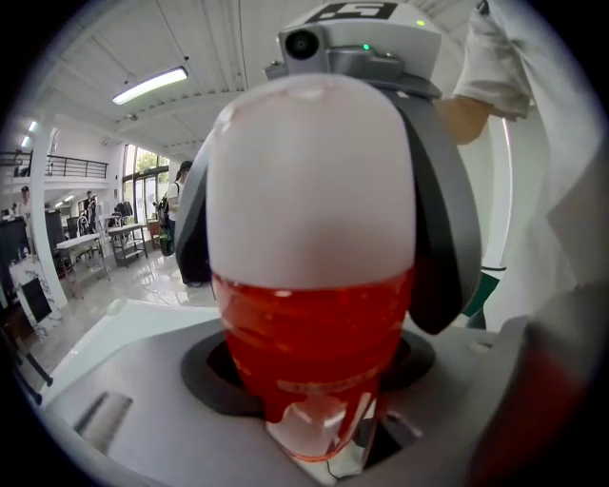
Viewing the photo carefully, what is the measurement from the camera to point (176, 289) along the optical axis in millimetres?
1384

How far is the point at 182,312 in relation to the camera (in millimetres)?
445
